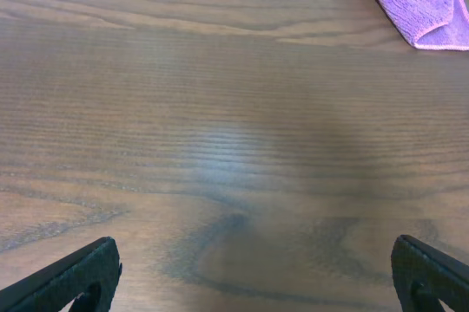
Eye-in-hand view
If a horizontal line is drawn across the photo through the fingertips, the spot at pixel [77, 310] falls below it.
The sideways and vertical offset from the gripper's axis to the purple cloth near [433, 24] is 193 mm to the right and 74 mm up.
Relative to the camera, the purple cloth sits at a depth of 297 mm.
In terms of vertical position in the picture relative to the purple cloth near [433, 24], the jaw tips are further down.
